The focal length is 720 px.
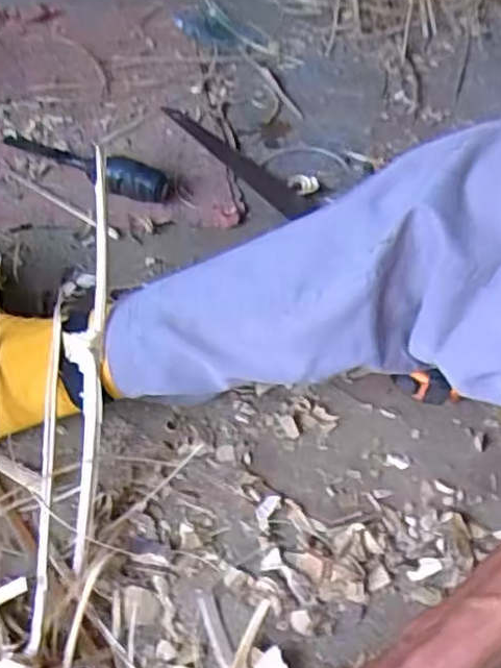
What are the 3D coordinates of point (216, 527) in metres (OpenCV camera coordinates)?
(-0.025, 0.142, 0.520)

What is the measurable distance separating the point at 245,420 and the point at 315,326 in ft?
0.519

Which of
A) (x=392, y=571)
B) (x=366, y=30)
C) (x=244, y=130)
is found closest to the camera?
(x=392, y=571)

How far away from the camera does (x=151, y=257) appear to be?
2.302ft

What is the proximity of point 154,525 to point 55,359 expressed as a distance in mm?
140

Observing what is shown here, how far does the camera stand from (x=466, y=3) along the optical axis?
1095mm

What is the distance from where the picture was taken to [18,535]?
0.493 m

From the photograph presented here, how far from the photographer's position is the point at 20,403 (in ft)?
1.655

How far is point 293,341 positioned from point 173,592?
191 millimetres

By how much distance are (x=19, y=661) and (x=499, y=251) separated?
14.59 inches

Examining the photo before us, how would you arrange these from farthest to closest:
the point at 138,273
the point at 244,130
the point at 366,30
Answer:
the point at 366,30 → the point at 244,130 → the point at 138,273

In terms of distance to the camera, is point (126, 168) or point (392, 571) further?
point (126, 168)

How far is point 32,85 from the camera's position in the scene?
870mm

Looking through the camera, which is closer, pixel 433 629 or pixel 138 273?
pixel 433 629

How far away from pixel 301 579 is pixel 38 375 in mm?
236

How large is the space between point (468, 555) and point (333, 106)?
600 mm

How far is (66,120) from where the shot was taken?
2.736 feet

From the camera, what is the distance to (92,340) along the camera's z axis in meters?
0.494

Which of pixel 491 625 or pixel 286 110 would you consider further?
pixel 286 110

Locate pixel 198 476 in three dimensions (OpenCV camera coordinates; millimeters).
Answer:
(-40, 109, 544)

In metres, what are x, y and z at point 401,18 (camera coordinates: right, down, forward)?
(0.209, -0.440, 1.036)

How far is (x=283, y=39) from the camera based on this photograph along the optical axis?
1.030 metres

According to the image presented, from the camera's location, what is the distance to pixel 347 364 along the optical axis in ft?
1.538
